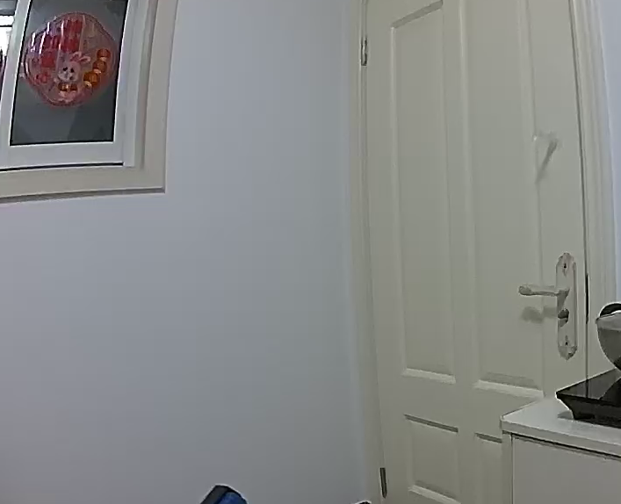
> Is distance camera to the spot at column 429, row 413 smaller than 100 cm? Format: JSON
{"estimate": false}
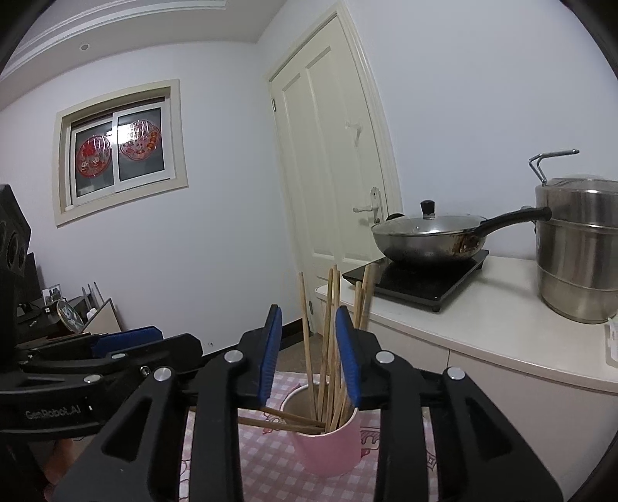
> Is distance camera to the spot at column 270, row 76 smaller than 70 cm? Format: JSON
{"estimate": false}
